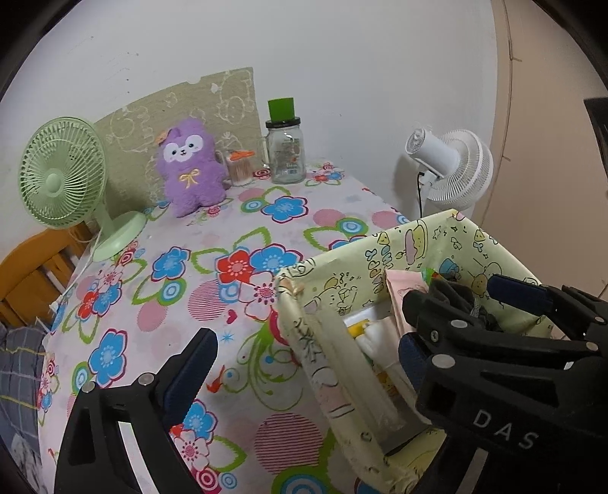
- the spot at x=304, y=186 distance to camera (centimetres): 46.7
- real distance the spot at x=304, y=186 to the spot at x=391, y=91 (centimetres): 44.9
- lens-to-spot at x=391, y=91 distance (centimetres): 52.7
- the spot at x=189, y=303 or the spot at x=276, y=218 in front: spot at x=189, y=303
